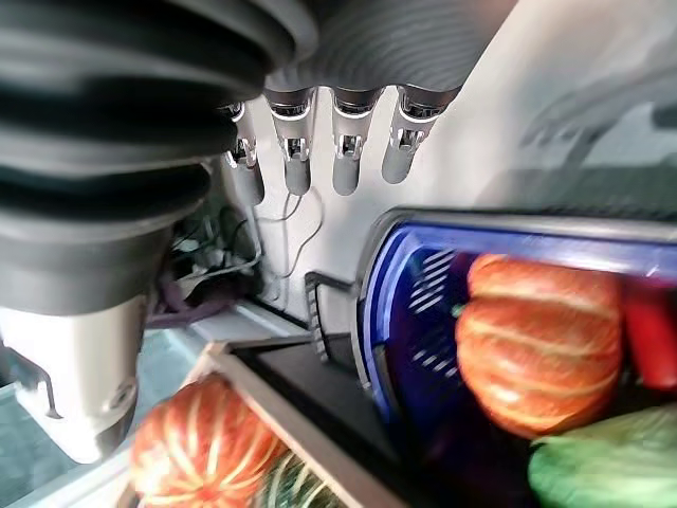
[request] Depth reading at the surface at (x=96, y=380)? Answer in a sentence.
[reply] In this image, the depth of the surface at (x=96, y=380) is roughly 6.3 cm.
[request] From where this photo was taken, how far away is the surface at (x=520, y=79)? Answer in a sentence.
[reply] Relative to the camera, the surface at (x=520, y=79) sits at a depth of 52.5 cm.
[request] Estimate, in the real 3D scene, the distance from the surface at (x=580, y=105) to the surface at (x=292, y=66). Answer in a sentence.
[reply] In the real scene, the surface at (x=580, y=105) and the surface at (x=292, y=66) are separated by 58.7 cm, point to point.
[request] From where this photo was taken, how far away is the surface at (x=190, y=481)? Answer in a sentence.
[reply] Seen from the camera, the surface at (x=190, y=481) lies at a depth of 45.7 cm.
[request] how far away is the surface at (x=354, y=311) from the camera in this shot
Answer in a sentence.
[reply] The camera is separated from the surface at (x=354, y=311) by 38.7 cm.
